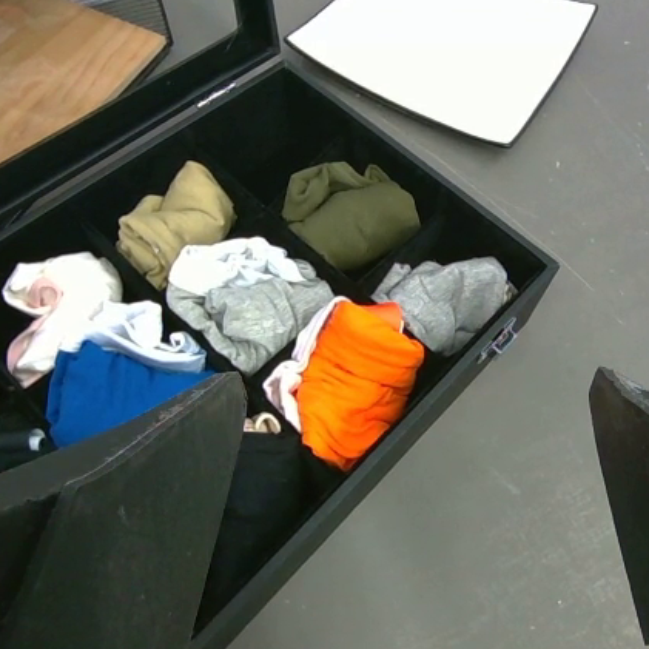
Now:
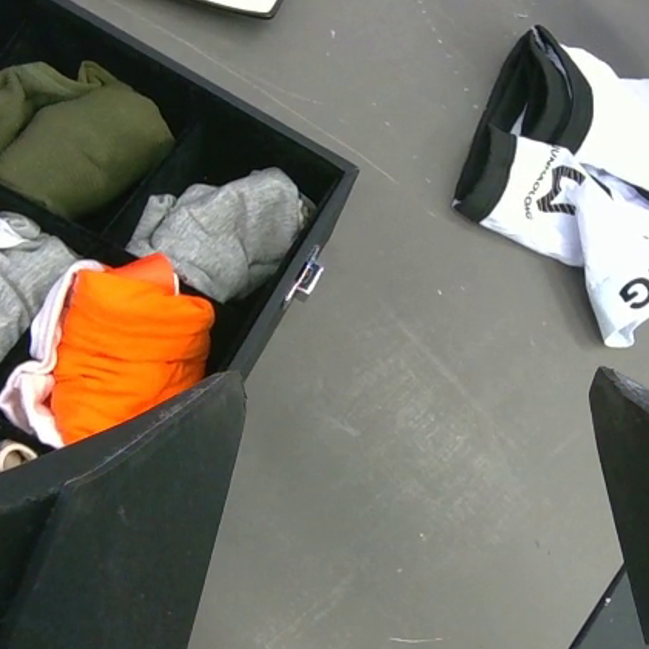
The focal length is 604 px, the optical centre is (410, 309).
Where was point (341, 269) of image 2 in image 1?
[532, 351]
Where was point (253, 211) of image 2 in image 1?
[468, 287]
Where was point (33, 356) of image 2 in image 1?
[293, 358]
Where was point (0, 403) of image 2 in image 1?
[265, 386]
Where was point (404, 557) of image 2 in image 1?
[539, 617]
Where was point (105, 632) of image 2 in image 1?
on the gripper
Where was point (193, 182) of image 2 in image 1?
[427, 259]
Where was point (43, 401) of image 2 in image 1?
[292, 391]
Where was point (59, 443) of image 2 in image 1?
[296, 422]
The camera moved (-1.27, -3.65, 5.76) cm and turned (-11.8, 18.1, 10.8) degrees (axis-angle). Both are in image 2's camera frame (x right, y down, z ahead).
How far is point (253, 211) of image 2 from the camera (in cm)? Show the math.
Same point in image 1: (468, 287)
Lens distortion: small
Corrected for the turn = (468, 287) rotated by (11.8, -18.1, -10.8) degrees = (256, 165)
Shift in y = 165 − 211 = -46 px
Pixels from centre = 165 − 309 = -144 px
Depth = (focal length × move down − pixels from centre × move ahead) / shift = (604 × (-3.65) − (-144) × 5.76) / (-46) = (-2204.6 − (-829.44)) / (-46) = -1375.16 / (-46) = 29.9 cm
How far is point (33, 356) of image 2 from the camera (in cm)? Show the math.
Same point in image 1: (293, 358)
Lens distortion: small
Corrected for the turn = (293, 358) rotated by (11.8, -18.1, -10.8) degrees = (76, 275)
Shift in y = 275 − 356 = -81 px
Pixels from centre = 275 − 309 = -34 px
Depth = (focal length × move down − pixels from centre × move ahead) / shift = (604 × (-3.65) − (-34) × 5.76) / (-81) = (-2204.6 − (-195.84)) / (-81) = -2008.76 / (-81) = 24.8 cm
